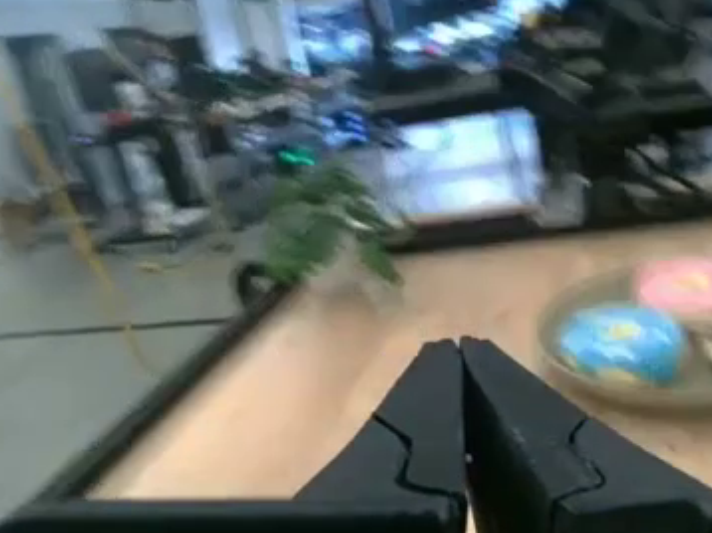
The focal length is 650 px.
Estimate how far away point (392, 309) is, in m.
0.645
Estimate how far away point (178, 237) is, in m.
4.169
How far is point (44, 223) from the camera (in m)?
4.881
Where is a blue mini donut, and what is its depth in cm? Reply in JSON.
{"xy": [621, 343], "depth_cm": 42.7}
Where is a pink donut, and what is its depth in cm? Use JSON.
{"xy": [689, 287], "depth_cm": 46.6}
